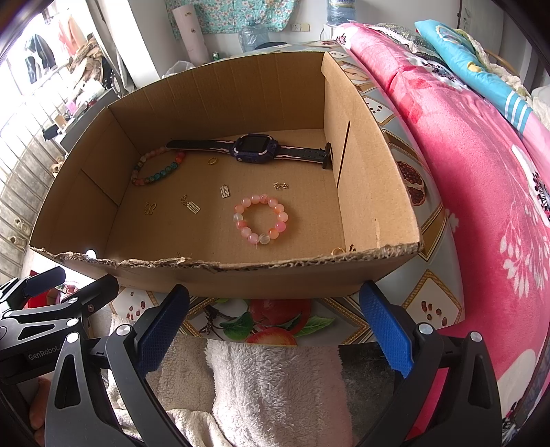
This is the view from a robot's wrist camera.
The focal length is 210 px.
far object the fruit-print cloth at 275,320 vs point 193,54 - point 193,54
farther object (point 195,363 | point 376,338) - point 195,363
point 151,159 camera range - 27.5 centimetres
